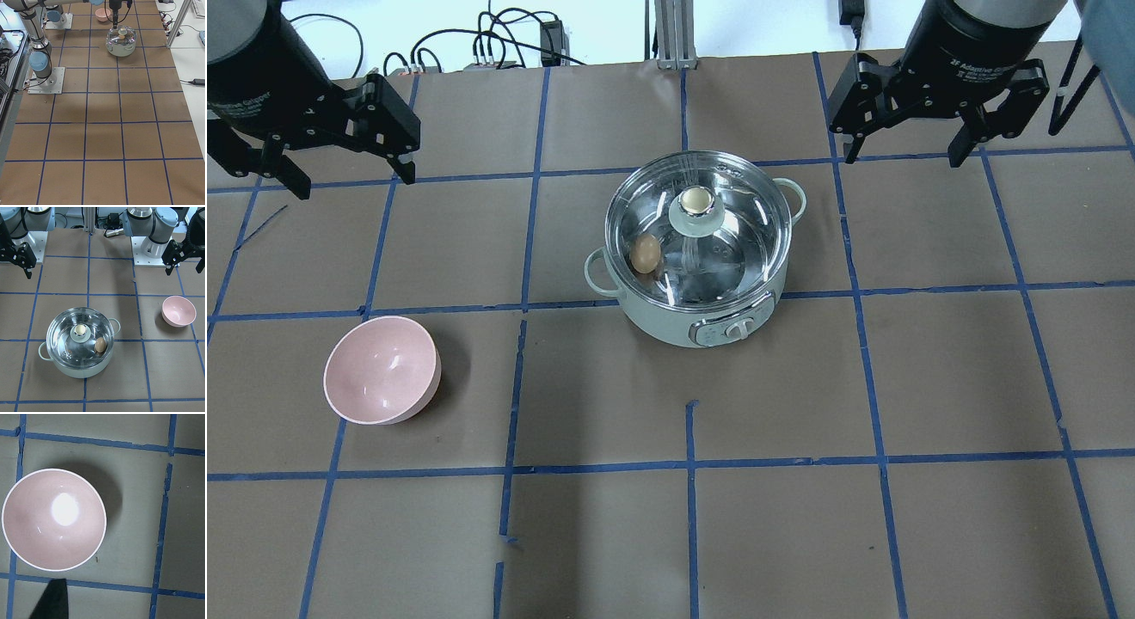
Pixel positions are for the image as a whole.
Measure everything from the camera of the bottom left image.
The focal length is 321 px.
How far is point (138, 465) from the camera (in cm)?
51.7
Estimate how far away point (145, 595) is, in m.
0.538
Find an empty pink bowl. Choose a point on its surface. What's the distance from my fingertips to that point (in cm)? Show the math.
Where the fingertips would meet: at (163, 585), depth ≈ 16.0 cm
Empty pink bowl: at (53, 518), depth ≈ 51.8 cm
Forward = object depth − fingertip depth = 51.8 − 16.0 = 35.8 cm
Right of the fingertips ≈ -14.9 cm
Down from the fingertips ≈ 2.0 cm
Straight-line distance = √(forward² + right² + down²) = √(35.8² + (-14.9)² + 2.0²) = 38.8 cm
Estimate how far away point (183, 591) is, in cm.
53.7
